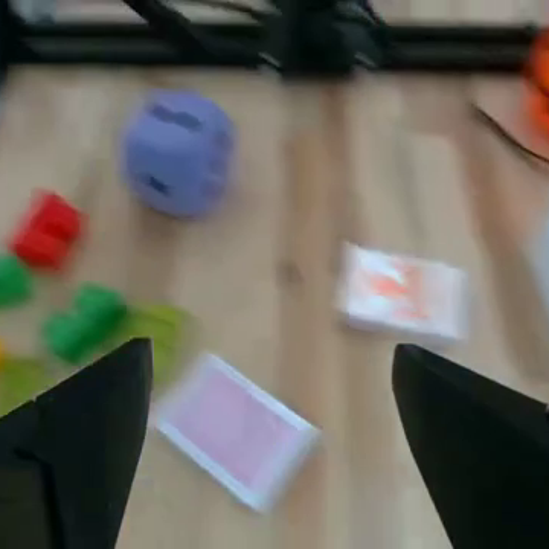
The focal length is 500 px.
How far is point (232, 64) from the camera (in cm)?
58.2
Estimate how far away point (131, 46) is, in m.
0.588
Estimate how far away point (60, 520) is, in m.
0.062
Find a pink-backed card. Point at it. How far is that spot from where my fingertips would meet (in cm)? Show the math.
Where the fingertips would meet: at (275, 361), depth ≈ 10.9 cm
Pink-backed card: at (224, 421), depth ≈ 33.5 cm
Forward = object depth − fingertip depth = 33.5 − 10.9 = 22.6 cm
Right of the fingertips ≈ -1.2 cm
Down from the fingertips ≈ 7.9 cm
Total distance = √(forward² + right² + down²) = √(22.6² + (-1.2)² + 7.9²) = 24.0 cm
